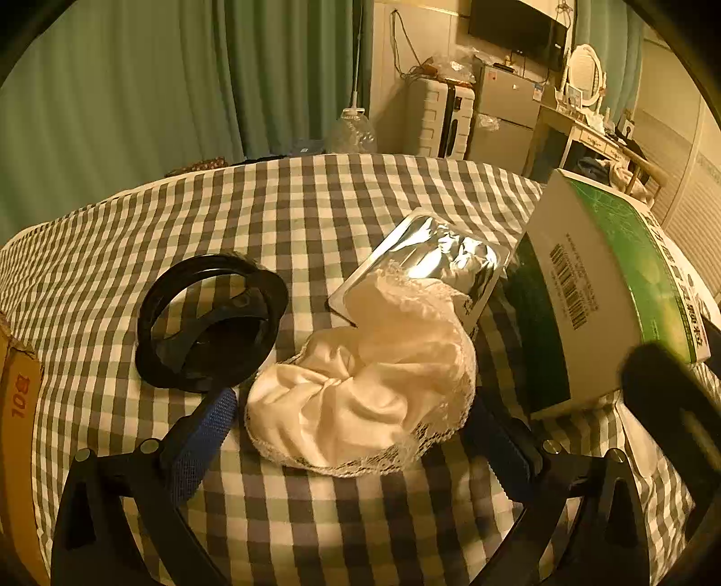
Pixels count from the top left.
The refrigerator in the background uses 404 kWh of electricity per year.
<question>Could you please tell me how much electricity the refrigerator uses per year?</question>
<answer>404 kWh</answer>
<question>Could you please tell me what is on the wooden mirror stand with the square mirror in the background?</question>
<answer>The mirror in the background is actually oval, not square.</answer>
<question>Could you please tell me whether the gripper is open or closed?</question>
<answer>Open</answer>
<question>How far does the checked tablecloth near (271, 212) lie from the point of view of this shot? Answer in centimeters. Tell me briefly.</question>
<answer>About 17.6 centimeters from the camera.</answer>
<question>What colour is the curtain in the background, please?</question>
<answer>Green</answer>
